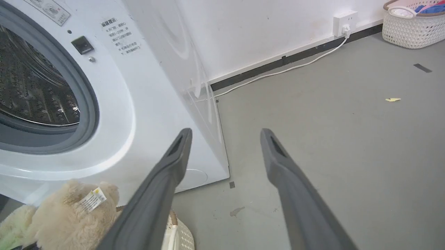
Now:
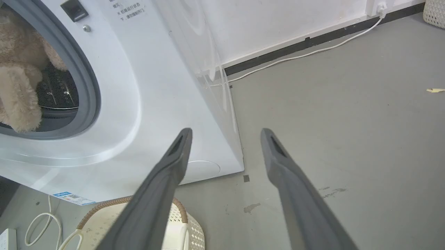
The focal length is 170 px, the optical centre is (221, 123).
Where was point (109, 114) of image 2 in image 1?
[106, 129]
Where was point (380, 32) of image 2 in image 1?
[347, 49]
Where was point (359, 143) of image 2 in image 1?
[329, 148]
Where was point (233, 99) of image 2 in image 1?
[219, 112]
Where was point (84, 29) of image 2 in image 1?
[89, 60]
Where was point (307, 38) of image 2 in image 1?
[283, 56]
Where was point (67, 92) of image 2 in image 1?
[61, 110]
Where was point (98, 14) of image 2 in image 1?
[102, 49]
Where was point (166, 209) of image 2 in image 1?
on the gripper
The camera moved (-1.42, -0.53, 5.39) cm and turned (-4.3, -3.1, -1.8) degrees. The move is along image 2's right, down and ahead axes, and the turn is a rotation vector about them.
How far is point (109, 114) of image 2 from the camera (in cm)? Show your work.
In image 1: (106, 129)
Lens distortion: small
Without the rotation = (106, 129) rotated by (4.3, 3.1, 1.8) degrees = (119, 113)
Parallax in x = 119 − 109 = 10 px
Pixels from centre = 119 − 221 = -102 px
Depth = (focal length × move right − pixels from centre × move ahead) / parallax = (170 × (-1.42) − (-102) × 5.39) / 10 = (-241.4 − (-549.78)) / 10 = 308.38 / 10 = 30.8 cm
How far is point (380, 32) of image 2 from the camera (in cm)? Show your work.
In image 1: (347, 49)
Lens distortion: too large to triangulate
Depth by eye ≈ 68.9 cm
